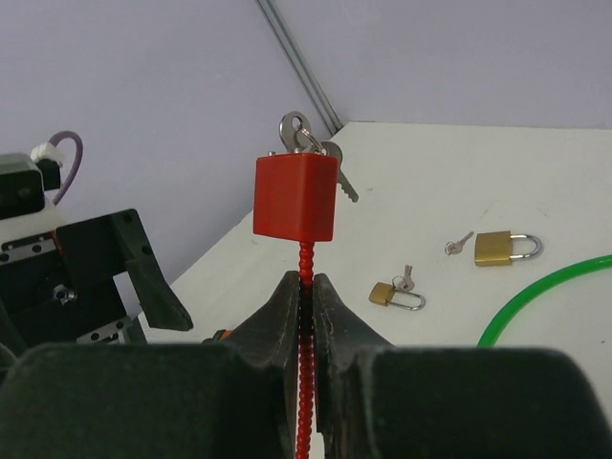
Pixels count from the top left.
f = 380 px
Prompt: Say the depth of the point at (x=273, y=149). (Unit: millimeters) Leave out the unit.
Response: 961

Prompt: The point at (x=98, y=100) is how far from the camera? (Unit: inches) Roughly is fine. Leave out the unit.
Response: 29

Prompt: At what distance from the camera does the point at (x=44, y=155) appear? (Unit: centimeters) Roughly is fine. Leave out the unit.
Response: 28

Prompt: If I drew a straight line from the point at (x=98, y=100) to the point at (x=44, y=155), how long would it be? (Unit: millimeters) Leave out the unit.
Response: 542

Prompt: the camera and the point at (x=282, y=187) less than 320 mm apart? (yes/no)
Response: Yes

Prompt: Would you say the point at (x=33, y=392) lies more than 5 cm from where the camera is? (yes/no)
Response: No

